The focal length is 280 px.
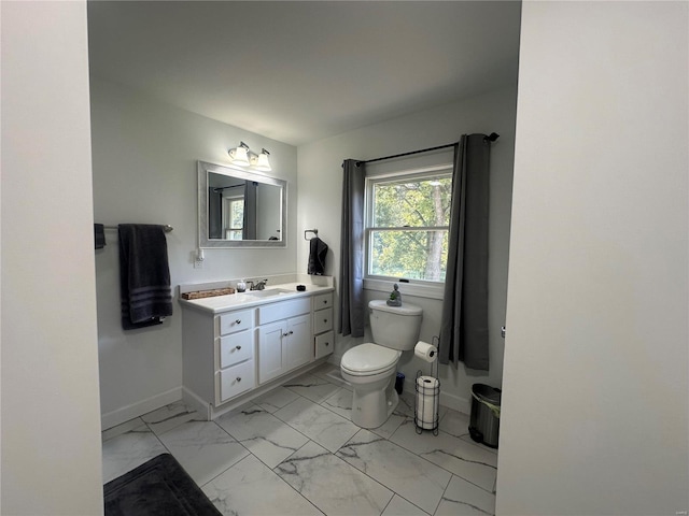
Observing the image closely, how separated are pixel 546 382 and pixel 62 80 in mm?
1330

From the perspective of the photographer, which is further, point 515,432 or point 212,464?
point 212,464

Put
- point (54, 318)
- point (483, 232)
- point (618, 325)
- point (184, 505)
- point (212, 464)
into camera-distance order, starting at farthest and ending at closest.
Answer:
1. point (483, 232)
2. point (212, 464)
3. point (184, 505)
4. point (618, 325)
5. point (54, 318)

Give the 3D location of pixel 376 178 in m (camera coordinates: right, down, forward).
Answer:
(0.30, -0.76, 2.64)

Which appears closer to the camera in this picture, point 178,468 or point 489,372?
point 178,468

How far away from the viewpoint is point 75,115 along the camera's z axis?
524 mm

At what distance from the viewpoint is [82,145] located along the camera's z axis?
534 mm

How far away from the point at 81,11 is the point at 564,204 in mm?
1182

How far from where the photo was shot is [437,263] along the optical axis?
7.70ft

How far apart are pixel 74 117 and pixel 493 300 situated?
2272 millimetres

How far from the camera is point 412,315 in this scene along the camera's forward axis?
7.23 feet

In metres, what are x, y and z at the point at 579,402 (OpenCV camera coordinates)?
(0.65, 0.40, 0.76)

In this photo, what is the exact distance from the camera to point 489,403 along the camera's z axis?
182cm

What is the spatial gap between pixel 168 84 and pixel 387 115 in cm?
164

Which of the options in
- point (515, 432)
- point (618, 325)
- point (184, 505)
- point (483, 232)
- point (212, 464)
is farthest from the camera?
point (483, 232)

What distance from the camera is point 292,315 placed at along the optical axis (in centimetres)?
250

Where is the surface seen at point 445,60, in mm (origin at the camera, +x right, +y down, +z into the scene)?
(594, -1165, 1628)

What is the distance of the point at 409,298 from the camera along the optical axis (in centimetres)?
242

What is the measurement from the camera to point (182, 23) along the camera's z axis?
4.42 feet

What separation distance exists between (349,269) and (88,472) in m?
2.14

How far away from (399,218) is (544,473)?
2001 mm

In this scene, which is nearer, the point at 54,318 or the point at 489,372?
the point at 54,318

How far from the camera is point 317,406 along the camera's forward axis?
2.24 m
